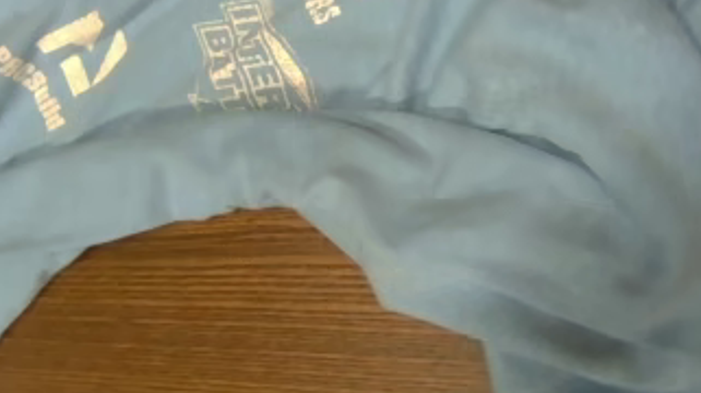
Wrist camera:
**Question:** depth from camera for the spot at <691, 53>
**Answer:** Roughly 24.2 centimetres.

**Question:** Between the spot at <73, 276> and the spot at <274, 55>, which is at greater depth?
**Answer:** The spot at <73, 276>.

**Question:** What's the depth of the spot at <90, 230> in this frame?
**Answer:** Roughly 34.6 centimetres.

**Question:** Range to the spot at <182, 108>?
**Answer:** Roughly 33.2 centimetres.

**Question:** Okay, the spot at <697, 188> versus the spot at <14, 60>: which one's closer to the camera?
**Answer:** The spot at <697, 188>.

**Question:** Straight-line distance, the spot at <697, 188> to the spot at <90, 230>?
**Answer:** Roughly 26.7 centimetres.

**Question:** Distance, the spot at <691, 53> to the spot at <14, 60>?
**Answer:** Roughly 31.2 centimetres.

